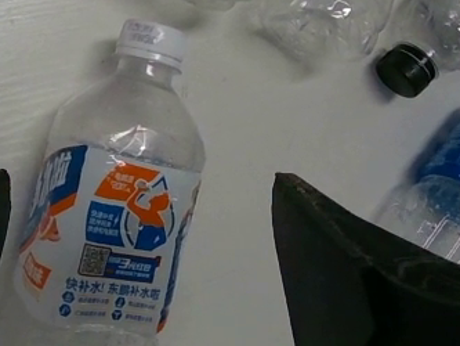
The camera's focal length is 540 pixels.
If the black cap near (406,68) stays put, which way does the white cap near (151,40) go to reach it, right or left?
Right.
Is the black cap near (406,68) narrow enough for the fingers, given they open to 2 centimetres?
No.
